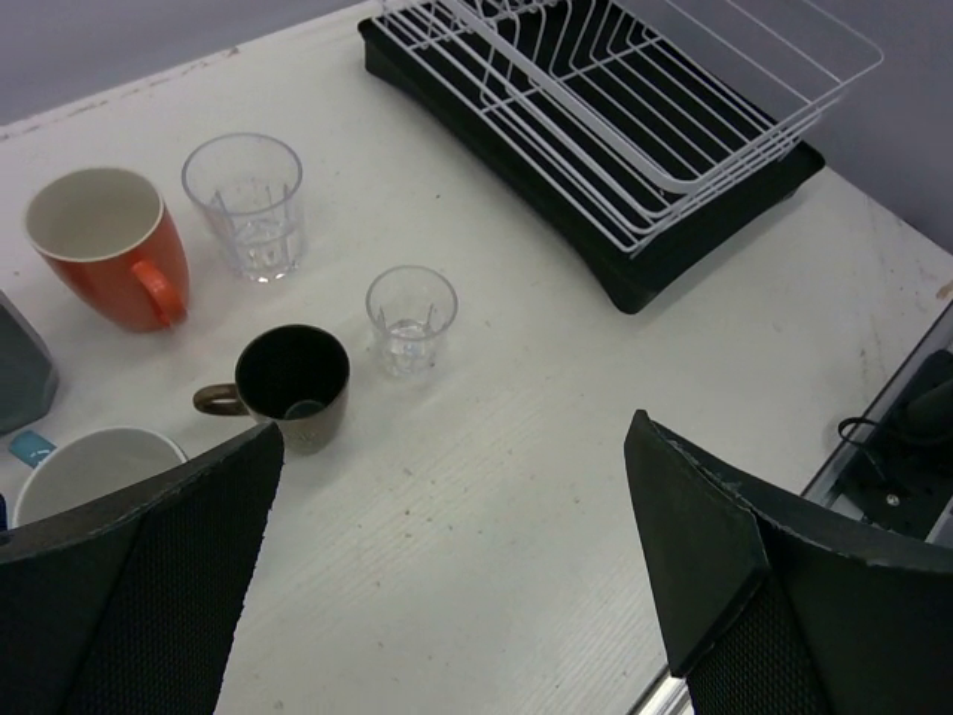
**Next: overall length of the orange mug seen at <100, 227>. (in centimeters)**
Around 11.6cm long.

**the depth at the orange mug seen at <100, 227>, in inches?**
That's 15.4in.

